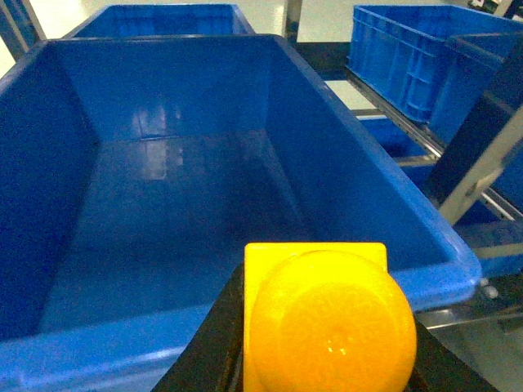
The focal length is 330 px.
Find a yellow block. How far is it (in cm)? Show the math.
Location: (329, 322)
Opposite edges: (244, 317), (412, 317)
Size in pixels = 412 - 244 = 168 px
Physical size: about 3.4 cm
Depth = focal length * physical size / size in pixels = 330 * 3.4 / 168 = 6.7 cm
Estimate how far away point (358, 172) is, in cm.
29.1
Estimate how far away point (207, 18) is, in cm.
88.0
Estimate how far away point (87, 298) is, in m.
0.355
